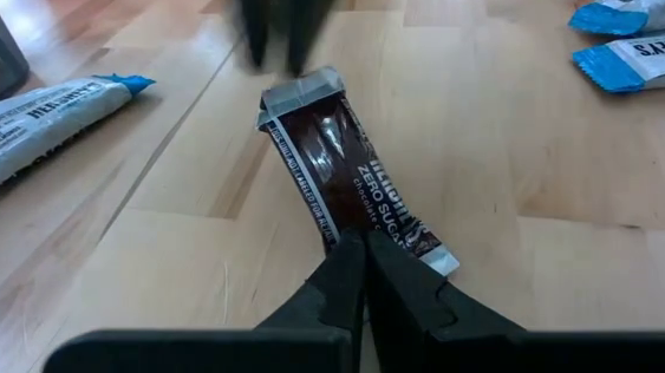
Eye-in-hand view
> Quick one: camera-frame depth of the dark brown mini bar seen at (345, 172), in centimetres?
The dark brown mini bar seen at (345, 172) sits about 10.4 cm away.
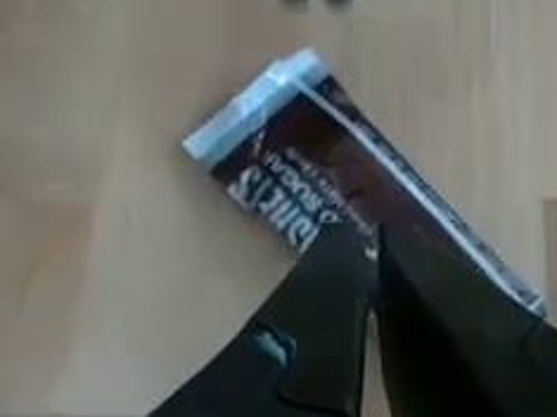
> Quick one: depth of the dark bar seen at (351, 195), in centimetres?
The dark bar seen at (351, 195) sits about 14.7 cm away.
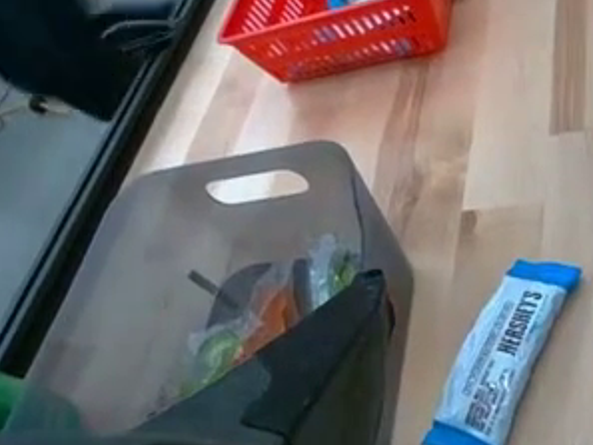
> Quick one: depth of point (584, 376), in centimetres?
Point (584, 376) sits about 24.7 cm away.
